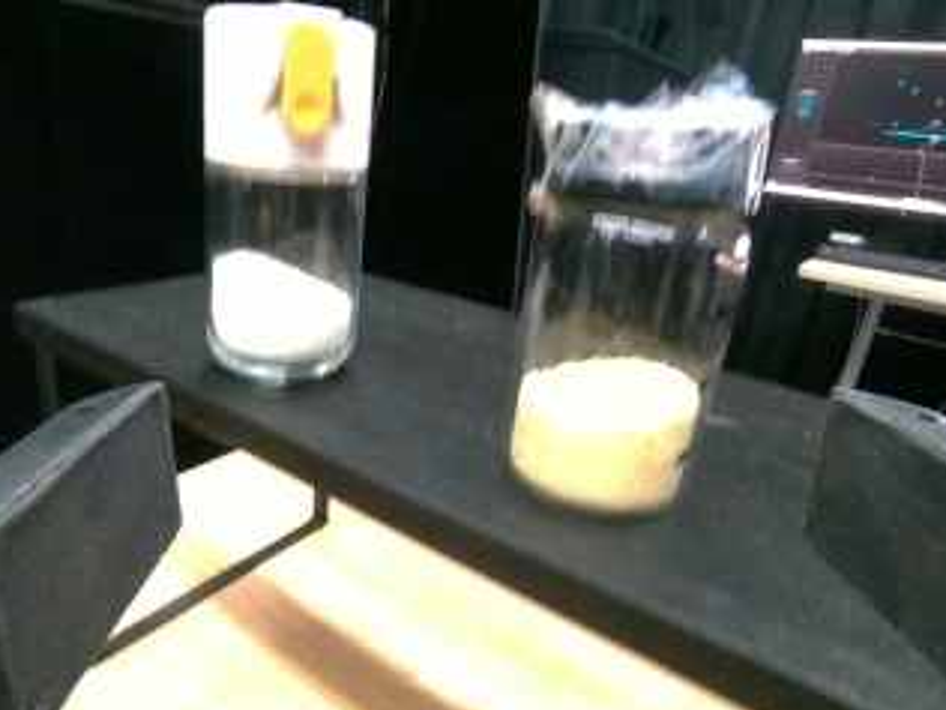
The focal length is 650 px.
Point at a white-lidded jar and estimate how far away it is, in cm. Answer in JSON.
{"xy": [288, 55], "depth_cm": 19.5}
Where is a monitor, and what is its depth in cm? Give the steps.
Location: (917, 136)
Edge pixels: (915, 215), (920, 44)
Size in pixels = sqrt((920 - 915)**2 + (215 - 44)**2) = 171 px
True size ~ 35.5 cm
Distance from the camera = focal length * true size / size in pixels = 650 * 35.5 / 171 = 134.9 cm
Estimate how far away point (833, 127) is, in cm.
147.1
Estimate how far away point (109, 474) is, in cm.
7.5
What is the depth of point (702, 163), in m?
0.152
